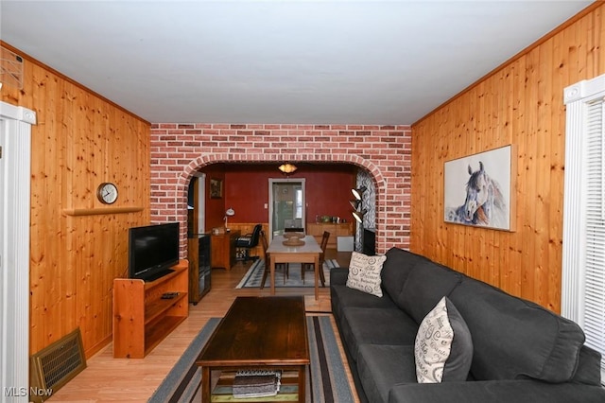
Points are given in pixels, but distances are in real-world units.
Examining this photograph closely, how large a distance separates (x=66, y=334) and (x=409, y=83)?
3.45 meters

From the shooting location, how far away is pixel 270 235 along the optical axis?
8.04m

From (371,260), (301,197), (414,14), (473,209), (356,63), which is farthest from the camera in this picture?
(301,197)

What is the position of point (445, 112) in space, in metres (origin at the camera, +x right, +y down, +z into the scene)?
(1.44, -0.90, 3.10)

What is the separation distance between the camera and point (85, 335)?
2.71 meters

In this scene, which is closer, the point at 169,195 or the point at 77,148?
the point at 77,148

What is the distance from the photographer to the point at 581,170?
161 cm

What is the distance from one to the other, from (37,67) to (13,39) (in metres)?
0.35

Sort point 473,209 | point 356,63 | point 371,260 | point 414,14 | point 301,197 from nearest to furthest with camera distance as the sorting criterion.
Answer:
point 414,14
point 356,63
point 473,209
point 371,260
point 301,197

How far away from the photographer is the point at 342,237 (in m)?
7.80

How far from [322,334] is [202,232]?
407cm

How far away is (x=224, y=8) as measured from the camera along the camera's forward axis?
1547 millimetres

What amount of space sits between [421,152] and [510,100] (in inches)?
59.8

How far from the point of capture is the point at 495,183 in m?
2.29

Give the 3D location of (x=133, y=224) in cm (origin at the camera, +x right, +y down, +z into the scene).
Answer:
(-192, 26, 352)

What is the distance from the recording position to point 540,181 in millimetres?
1901

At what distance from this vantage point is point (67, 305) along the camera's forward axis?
2496 millimetres

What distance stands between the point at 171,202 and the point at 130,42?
2281 mm

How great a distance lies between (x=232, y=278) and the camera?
5.40 metres

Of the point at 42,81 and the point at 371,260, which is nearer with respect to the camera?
the point at 42,81

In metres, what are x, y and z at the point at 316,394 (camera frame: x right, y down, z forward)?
(0.10, 1.38, 2.22)

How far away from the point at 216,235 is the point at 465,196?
475cm
